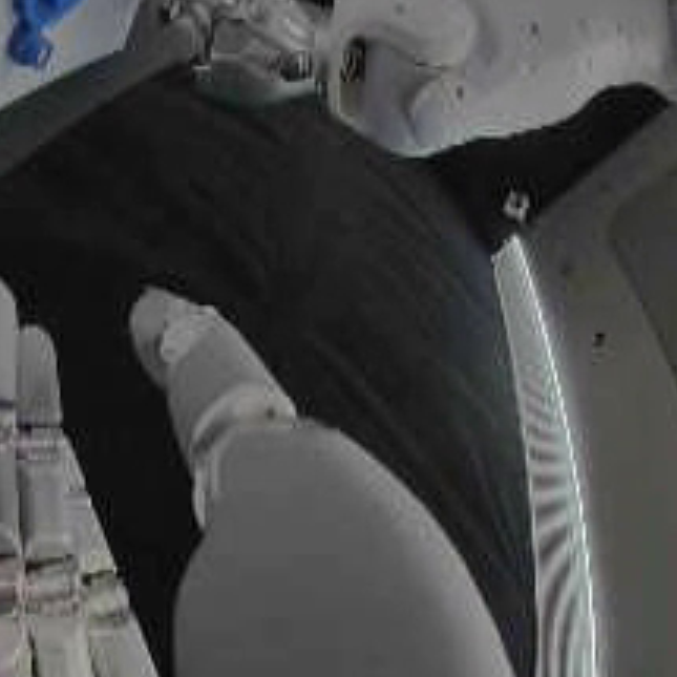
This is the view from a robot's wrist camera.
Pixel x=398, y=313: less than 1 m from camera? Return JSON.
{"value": false}
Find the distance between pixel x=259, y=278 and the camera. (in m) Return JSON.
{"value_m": 1.037}
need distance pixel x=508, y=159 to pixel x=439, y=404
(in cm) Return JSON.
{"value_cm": 199.5}
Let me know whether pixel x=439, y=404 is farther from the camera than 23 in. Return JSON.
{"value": true}
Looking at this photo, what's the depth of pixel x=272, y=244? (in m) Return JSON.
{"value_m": 1.145}
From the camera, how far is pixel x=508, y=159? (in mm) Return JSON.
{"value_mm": 2812}
